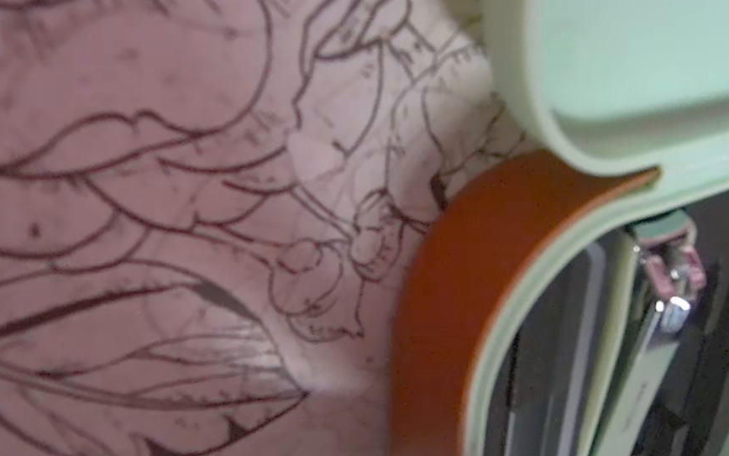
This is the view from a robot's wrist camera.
> Depth of the clipper at [637, 359] from the viewer? Tell me briefly.
4.0 inches from the camera.
> I'd like the distance from the camera to point [687, 298]. Tell me briefly.
It's 3.8 inches away.
> Using depth, how far is point [138, 311] from the clipper at [637, 359]? Tell me briefly.
approx 3.3 inches
> Can you tell how much farther the camera is from point [667, 338] than from point [138, 311]? Tell me briefly.
Roughly 1.2 inches farther from the camera.
> Point [213, 128] is how far from the camera? Tell me briefly.
That's 2.6 inches.
> Depth to point [206, 149], please. Tell me briefly.
Around 2.7 inches.
